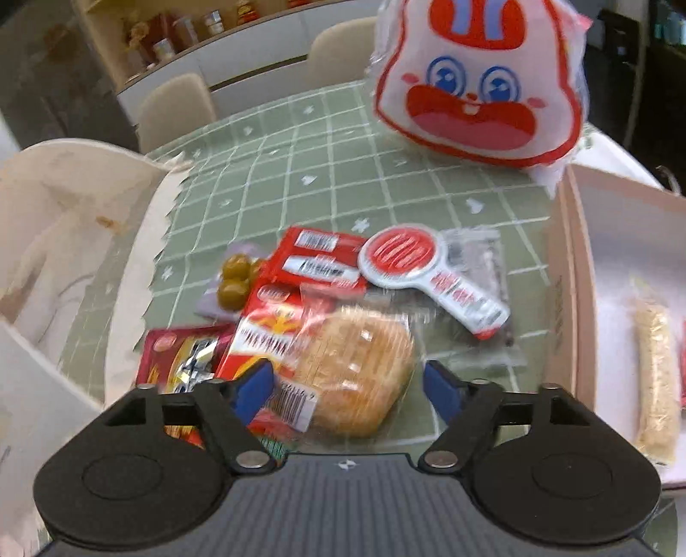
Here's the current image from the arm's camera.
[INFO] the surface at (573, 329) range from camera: 125 millimetres
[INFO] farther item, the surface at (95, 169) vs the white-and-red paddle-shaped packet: the surface at (95, 169)
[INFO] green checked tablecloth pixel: (326, 142)
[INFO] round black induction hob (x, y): not in view
